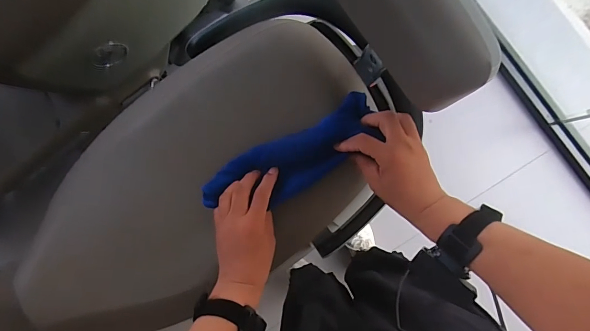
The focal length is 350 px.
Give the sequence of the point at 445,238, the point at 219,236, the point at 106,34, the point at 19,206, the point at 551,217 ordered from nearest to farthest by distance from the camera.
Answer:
the point at 445,238 → the point at 219,236 → the point at 106,34 → the point at 551,217 → the point at 19,206

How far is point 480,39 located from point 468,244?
18.8cm

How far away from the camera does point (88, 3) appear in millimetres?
672

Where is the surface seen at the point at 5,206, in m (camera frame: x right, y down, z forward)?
(-1.205, 0.171, 1.448)

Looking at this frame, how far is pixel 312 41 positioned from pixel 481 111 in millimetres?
1005

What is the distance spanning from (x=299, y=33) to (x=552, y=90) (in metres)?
1.162

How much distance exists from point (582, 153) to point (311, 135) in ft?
3.895

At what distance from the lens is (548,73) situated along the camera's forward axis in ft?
4.008

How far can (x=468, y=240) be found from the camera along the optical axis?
1.122 feet

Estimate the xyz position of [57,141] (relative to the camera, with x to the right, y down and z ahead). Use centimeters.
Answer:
(-70.1, -7.1, 102.7)

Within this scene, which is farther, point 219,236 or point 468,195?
point 468,195

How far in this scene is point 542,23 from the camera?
118.5 cm

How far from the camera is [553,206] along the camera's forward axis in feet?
4.205

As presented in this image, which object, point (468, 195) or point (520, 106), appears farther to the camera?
point (468, 195)

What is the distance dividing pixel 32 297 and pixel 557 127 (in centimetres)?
148.7

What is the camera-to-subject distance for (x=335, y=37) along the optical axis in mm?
549

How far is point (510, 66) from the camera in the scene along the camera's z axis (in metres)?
1.189

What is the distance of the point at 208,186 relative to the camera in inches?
18.43

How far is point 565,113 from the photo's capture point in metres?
1.184

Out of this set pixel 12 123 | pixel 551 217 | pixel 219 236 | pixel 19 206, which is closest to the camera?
pixel 219 236

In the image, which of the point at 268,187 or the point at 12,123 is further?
the point at 12,123

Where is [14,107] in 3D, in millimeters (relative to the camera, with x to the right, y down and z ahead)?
(-846, -176, 1047)

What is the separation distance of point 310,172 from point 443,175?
3.642 feet
